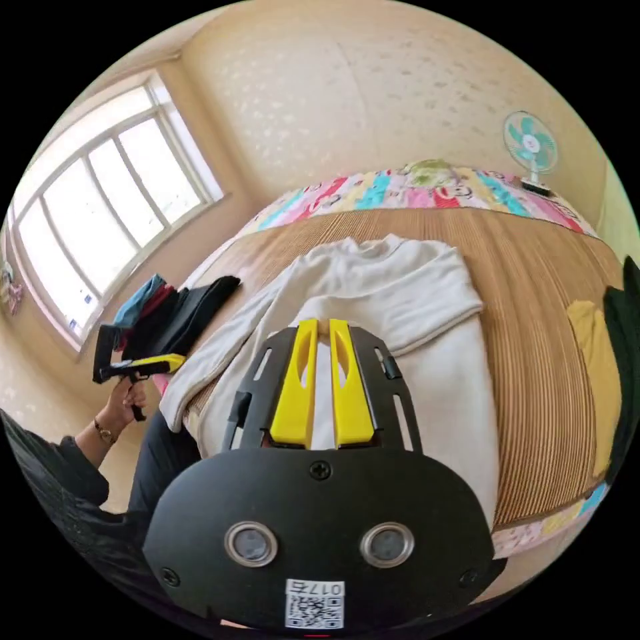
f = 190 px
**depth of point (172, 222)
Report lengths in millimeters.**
1368

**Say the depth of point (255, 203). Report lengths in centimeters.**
181

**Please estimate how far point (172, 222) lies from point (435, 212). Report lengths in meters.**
2.18

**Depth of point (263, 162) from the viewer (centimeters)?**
136

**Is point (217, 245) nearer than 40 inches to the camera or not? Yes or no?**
no

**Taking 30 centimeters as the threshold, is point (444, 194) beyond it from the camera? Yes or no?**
yes

